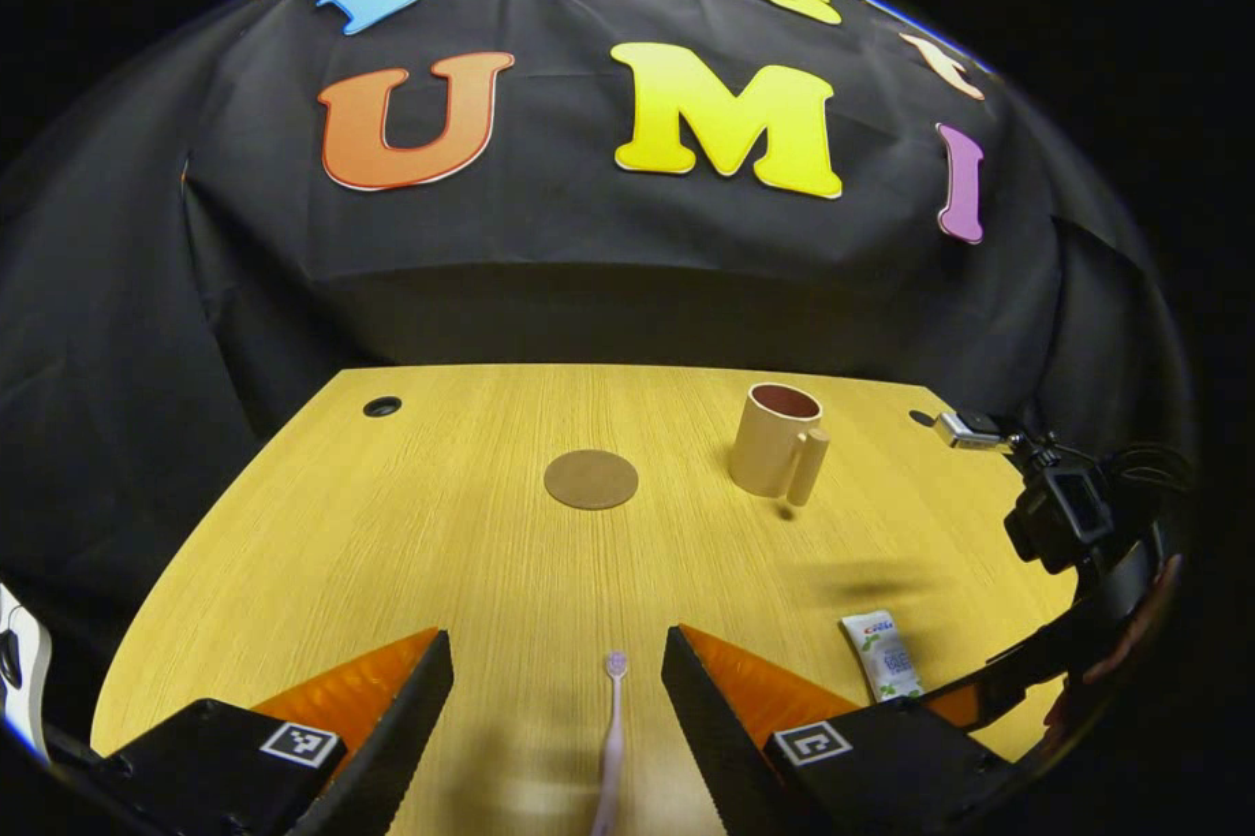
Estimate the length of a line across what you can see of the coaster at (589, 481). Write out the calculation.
Real span ≈ 9.6 cm
Opposite edges: (544, 480), (638, 480)
Span in pixels = 638 − 544 = 94 px
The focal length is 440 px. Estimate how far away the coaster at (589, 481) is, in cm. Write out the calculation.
Depth = focal length × real span ÷ span in pixels = 440 × 9.6 ÷ 94 = 44.9 cm
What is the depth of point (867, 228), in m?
0.512
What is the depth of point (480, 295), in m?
0.632
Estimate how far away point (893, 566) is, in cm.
31.9
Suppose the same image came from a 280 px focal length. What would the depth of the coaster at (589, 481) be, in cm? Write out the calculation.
Depth = focal length × real span ÷ span in pixels = 280 × 9.6 ÷ 94 = 28.6 cm
